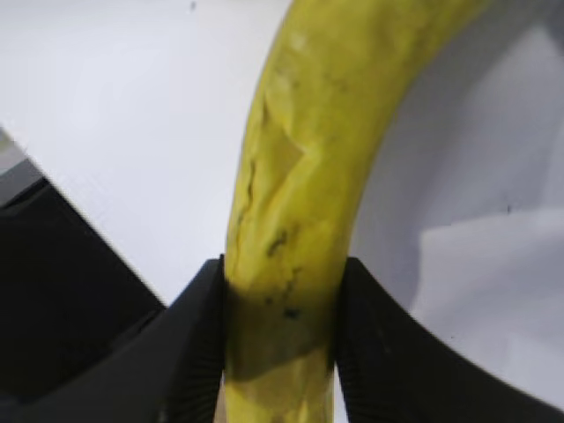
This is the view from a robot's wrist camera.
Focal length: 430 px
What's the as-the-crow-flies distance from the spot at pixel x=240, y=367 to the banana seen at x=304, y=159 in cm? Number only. 5.1
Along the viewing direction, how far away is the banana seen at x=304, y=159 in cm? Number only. 8.5
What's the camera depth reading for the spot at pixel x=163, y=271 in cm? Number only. 19.0
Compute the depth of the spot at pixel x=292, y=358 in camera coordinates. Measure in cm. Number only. 9.7
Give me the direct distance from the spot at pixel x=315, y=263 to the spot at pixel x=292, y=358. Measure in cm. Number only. 2.3
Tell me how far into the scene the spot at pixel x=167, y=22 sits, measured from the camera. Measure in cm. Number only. 14.6
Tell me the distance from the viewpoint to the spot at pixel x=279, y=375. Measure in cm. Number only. 9.8
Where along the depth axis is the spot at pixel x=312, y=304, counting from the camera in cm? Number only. 9.4
